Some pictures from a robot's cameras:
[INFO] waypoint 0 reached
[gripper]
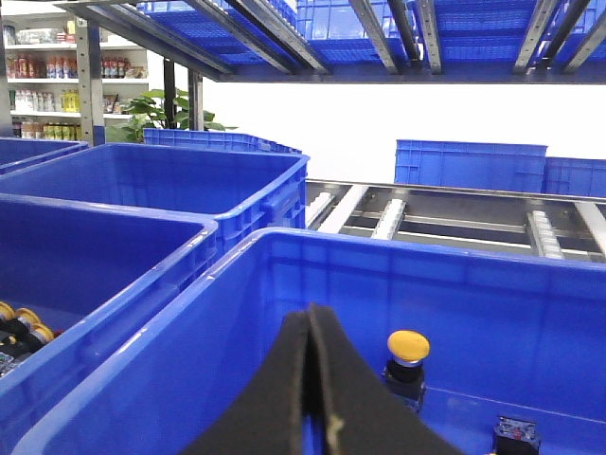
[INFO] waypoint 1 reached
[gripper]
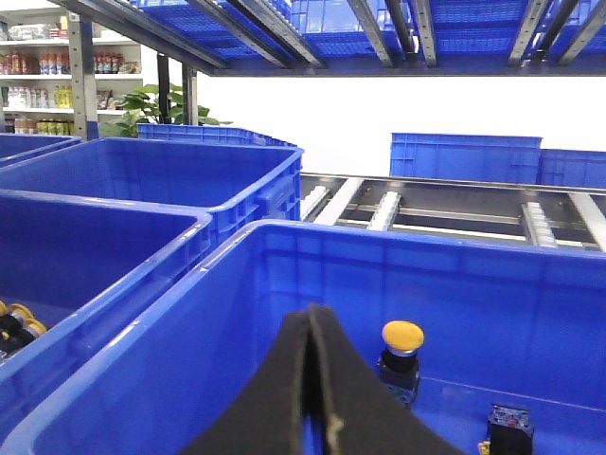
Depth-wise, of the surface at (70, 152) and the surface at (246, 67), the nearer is the surface at (70, 152).
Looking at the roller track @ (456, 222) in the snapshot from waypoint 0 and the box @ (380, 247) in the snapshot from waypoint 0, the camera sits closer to the box.
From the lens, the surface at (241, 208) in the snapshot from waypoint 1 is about 58.3 cm away.
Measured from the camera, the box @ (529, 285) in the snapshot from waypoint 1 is 42.4 cm away.
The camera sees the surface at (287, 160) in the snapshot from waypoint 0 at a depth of 80.2 cm.
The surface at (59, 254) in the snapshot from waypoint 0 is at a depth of 59.7 cm.
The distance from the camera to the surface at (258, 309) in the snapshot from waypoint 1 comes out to 50.3 cm.
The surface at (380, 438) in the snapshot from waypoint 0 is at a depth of 6.4 cm.
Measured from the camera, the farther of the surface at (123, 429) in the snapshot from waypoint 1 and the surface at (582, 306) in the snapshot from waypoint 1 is the surface at (582, 306) in the snapshot from waypoint 1.
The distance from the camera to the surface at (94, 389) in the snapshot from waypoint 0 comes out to 27.3 cm.
